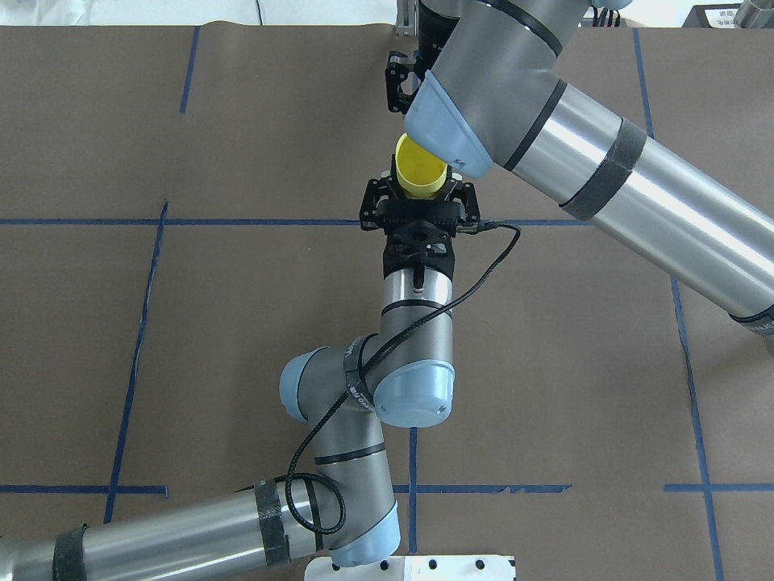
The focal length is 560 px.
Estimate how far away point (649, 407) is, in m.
0.80
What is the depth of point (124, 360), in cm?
81.7
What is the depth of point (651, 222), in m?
0.40
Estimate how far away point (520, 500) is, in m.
0.76
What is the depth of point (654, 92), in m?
0.99
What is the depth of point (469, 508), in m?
0.74
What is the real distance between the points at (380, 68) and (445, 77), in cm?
66.5
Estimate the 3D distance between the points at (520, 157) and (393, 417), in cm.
27.4
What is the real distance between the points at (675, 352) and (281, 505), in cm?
58.9
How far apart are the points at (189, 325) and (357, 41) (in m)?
0.58
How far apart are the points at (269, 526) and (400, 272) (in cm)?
27.5
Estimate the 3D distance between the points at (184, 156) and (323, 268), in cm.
31.6
